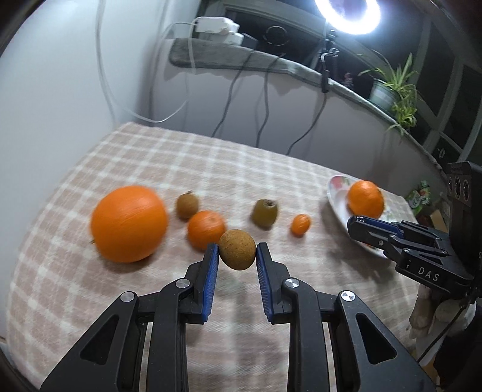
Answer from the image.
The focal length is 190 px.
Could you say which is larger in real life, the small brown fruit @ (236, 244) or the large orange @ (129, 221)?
the large orange
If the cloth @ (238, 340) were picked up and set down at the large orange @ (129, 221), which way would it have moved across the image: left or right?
left
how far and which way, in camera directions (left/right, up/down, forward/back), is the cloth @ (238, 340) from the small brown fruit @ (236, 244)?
right by 0.1 centimeters; down by 8.7 centimeters; forward by 0.8 centimeters
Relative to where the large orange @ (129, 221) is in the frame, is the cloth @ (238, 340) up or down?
down
